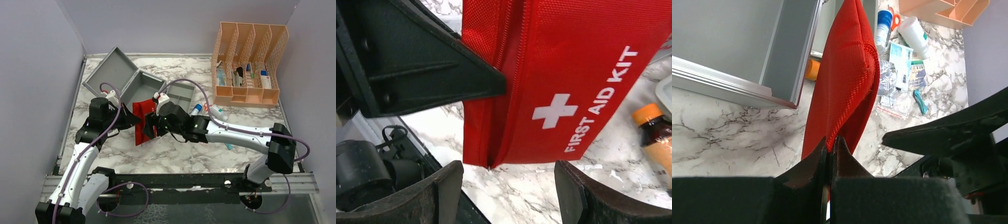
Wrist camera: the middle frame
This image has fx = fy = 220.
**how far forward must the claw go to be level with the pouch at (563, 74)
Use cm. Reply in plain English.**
The along-axis distance from the fingertips to the pouch at (563, 74) works out to 3.9 centimeters.

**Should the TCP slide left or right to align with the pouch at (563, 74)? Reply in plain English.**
With respect to the fingers, the pouch at (563, 74) is located on the right.

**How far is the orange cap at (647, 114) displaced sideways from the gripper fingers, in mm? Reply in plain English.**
Taken left-right from the claw, the orange cap at (647, 114) is located 147 millimeters right.

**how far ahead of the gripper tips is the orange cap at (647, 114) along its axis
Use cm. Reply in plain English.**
Counting only the direction the gripper points, the orange cap at (647, 114) is ahead of the jaw tips by 8.6 centimeters.

